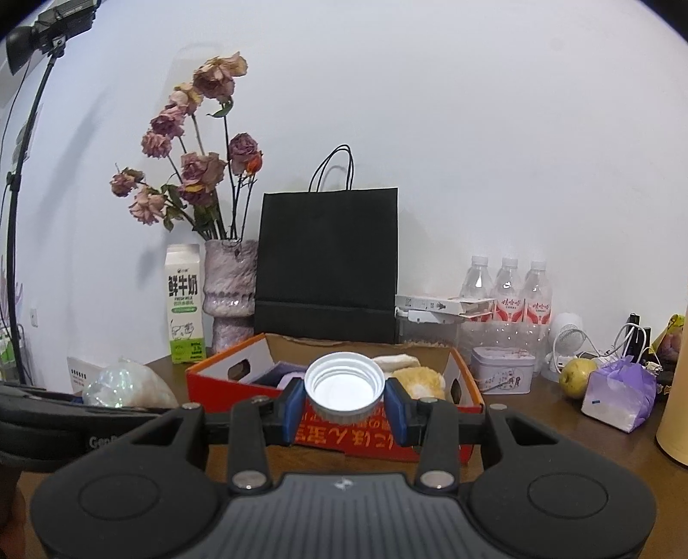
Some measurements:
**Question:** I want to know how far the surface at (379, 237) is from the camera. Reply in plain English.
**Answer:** It's roughly 508 millimetres from the lens.

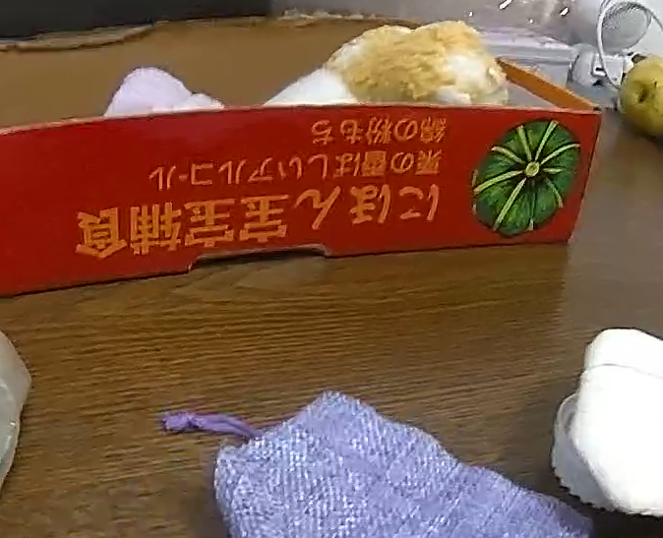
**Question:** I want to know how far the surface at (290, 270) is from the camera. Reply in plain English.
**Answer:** It's roughly 311 millimetres from the lens.

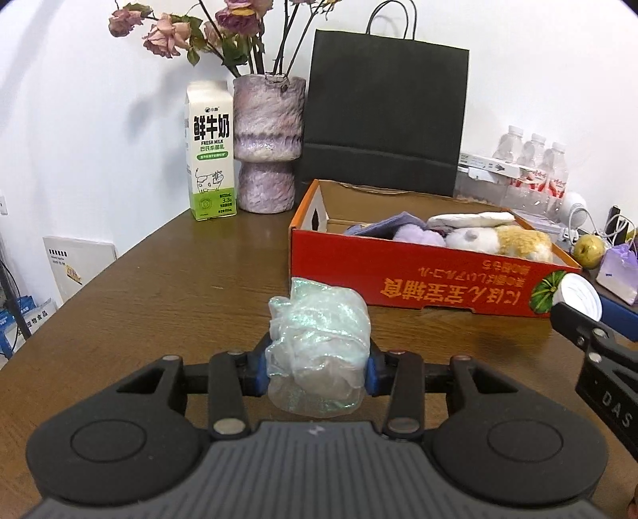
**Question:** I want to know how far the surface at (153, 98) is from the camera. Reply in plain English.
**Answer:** It's roughly 531 millimetres from the lens.

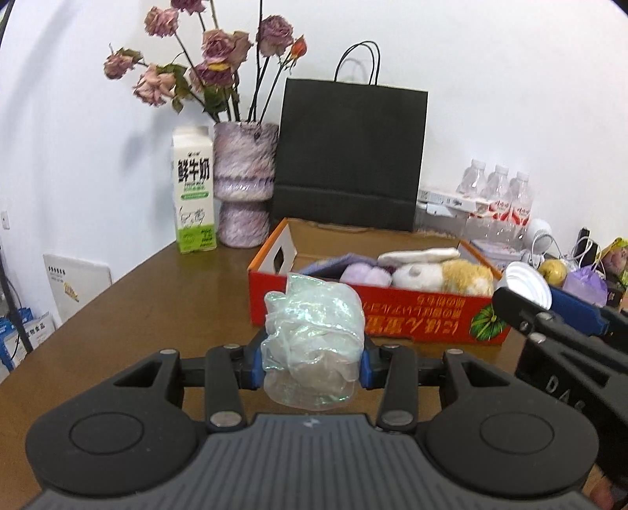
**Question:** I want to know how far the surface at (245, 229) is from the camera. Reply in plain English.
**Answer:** It's roughly 551 millimetres from the lens.

